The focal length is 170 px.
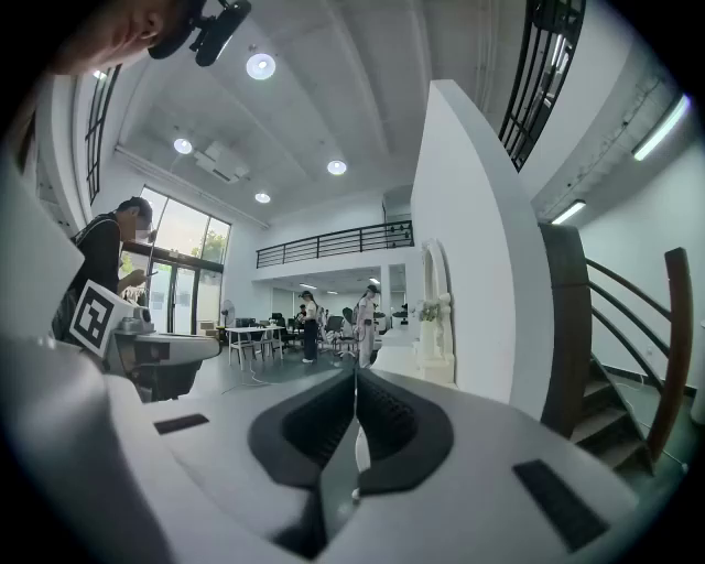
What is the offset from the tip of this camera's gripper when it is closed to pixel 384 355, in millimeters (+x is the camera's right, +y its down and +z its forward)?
(238, 535, 1191)

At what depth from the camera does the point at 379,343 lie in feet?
10.419

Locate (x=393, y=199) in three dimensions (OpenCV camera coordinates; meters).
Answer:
(1.236, -2.791, 5.172)

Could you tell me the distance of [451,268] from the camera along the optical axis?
2.728ft

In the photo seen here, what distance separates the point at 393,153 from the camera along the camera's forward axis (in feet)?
13.743

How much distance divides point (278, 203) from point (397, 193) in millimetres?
4431

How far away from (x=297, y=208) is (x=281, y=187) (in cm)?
111.1

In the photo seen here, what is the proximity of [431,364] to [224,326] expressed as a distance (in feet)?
20.229

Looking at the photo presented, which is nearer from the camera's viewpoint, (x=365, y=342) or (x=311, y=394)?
(x=311, y=394)

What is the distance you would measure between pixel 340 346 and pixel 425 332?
3449 millimetres

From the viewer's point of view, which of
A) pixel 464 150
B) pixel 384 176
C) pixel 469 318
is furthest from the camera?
pixel 384 176

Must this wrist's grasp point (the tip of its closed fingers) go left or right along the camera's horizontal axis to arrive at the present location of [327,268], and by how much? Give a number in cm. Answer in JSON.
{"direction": "left", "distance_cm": 89.5}

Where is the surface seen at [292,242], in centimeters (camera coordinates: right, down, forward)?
(-233.7, -147.9, 577.0)

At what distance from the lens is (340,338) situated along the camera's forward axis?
3818mm

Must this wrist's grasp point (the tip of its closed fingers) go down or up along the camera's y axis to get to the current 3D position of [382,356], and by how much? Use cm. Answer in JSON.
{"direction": "down", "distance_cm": 52.9}

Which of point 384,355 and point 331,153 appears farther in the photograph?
point 331,153

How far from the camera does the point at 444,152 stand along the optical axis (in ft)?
2.062

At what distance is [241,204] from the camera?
5.342 metres

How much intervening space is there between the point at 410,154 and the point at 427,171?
440.6 centimetres

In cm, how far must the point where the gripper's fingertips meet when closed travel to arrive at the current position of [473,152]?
62.1

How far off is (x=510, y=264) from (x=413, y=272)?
2.030 meters

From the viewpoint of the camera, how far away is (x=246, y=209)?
5.679 metres

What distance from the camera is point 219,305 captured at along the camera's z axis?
481.6 cm

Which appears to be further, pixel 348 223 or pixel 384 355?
pixel 348 223

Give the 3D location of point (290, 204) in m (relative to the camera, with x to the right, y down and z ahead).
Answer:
(-2.562, -3.056, 5.848)

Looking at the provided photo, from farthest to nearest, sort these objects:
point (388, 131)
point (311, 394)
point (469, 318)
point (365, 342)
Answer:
1. point (388, 131)
2. point (365, 342)
3. point (469, 318)
4. point (311, 394)

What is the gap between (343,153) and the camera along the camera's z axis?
4.156 meters
